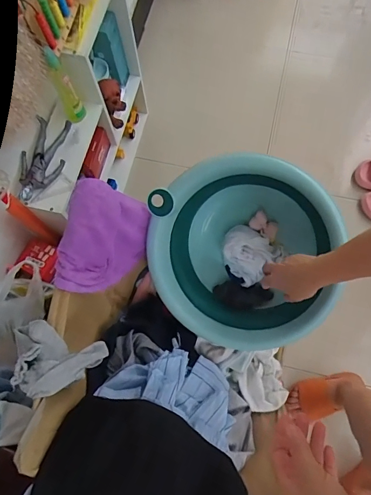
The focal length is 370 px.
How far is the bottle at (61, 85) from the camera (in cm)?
86.3
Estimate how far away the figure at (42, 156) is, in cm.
91.1
